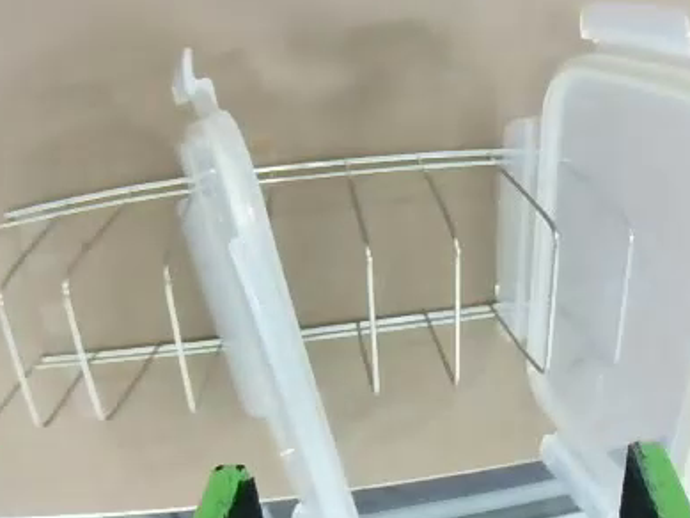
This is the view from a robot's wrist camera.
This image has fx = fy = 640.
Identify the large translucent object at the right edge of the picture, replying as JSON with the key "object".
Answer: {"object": "clear plastic container lid"}
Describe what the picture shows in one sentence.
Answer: Two translucent plastic lids with clips stand in a metal wire rack on a beige surface, with green-and-black gripper tips visible at the bottom.
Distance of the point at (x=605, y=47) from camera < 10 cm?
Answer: no
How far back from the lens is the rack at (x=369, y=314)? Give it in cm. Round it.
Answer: 35 cm.
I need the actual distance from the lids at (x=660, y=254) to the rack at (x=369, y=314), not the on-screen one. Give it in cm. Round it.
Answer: Estimated: 17 cm.
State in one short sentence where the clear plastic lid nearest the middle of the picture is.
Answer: It is standing in the wire rack, between the rack's dividers.
